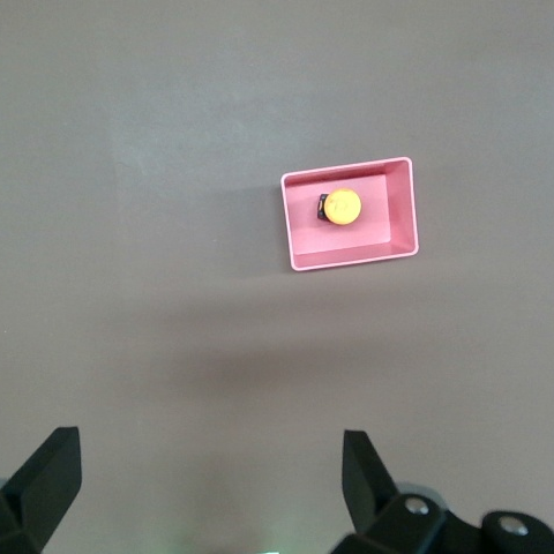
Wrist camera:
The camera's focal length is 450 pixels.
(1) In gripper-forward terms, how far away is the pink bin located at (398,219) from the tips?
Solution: 39.1 centimetres
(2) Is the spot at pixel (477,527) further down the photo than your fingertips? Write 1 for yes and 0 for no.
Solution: 1
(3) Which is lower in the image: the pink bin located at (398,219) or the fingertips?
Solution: the fingertips
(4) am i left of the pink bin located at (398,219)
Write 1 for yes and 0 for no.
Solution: 1
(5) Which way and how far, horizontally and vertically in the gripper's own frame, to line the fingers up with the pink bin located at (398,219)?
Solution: right 20.2 centimetres, up 8.7 centimetres
